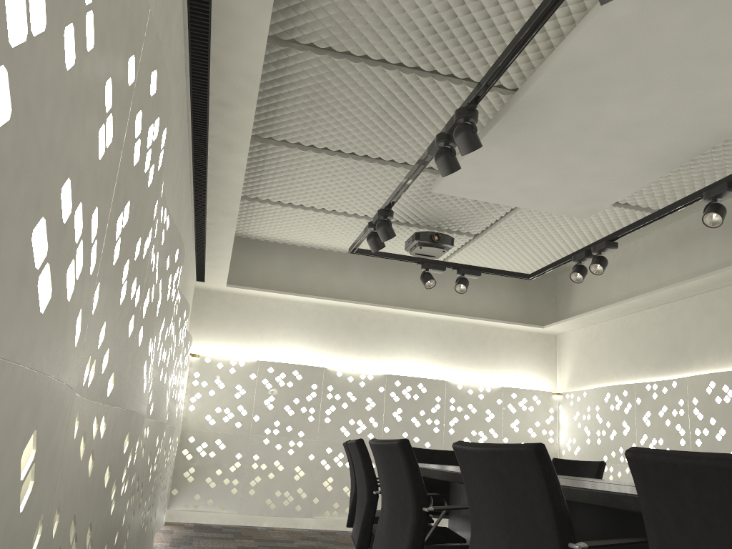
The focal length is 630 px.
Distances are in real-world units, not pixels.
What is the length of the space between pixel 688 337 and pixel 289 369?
3.28 meters

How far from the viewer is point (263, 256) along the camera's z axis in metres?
6.08

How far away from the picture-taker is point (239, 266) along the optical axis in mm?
5998

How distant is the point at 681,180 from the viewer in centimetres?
401

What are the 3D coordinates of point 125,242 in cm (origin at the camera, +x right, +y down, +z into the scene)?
(-45, -6, 119)

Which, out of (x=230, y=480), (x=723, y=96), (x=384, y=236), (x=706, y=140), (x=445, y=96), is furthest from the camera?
(x=230, y=480)

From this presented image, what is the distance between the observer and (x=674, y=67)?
2.34 m

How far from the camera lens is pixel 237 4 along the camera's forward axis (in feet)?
6.53

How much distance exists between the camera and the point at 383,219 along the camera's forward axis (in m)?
3.67

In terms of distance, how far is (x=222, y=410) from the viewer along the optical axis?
5.50 metres

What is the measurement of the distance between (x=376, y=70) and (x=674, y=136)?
4.60 feet

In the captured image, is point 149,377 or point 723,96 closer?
point 149,377

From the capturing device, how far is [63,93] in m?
0.64

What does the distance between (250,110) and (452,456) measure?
2.84 meters

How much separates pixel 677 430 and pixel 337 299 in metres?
2.99

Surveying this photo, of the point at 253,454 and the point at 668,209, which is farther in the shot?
the point at 253,454

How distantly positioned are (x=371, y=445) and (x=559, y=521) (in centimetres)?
105

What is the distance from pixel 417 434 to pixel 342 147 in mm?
3084

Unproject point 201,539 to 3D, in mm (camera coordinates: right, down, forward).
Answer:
(-1186, 1907, 4563)

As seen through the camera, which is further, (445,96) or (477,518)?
(445,96)

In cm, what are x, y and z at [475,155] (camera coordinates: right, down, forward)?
(54, -59, 314)

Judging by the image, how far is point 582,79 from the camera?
8.06 feet

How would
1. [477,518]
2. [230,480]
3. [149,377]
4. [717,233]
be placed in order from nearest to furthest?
[477,518], [149,377], [717,233], [230,480]
